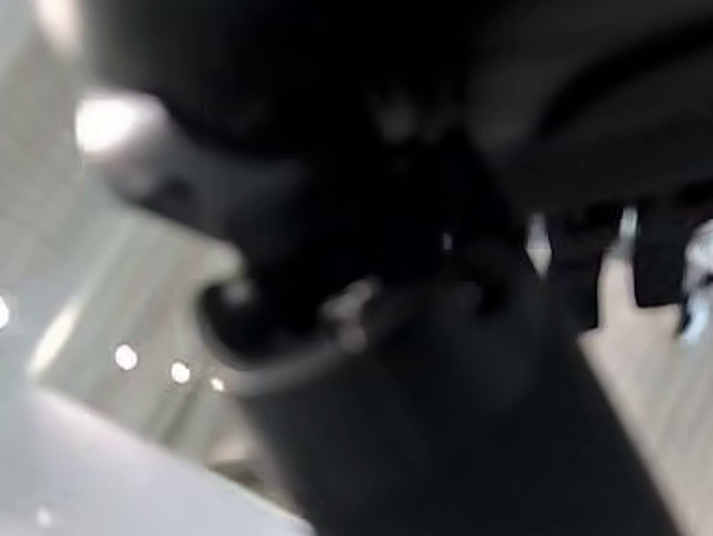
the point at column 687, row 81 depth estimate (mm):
66
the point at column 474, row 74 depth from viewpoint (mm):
65
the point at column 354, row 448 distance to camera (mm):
72
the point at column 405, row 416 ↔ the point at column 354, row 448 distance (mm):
8
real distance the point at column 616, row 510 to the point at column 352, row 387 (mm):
42
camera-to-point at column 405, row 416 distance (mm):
71
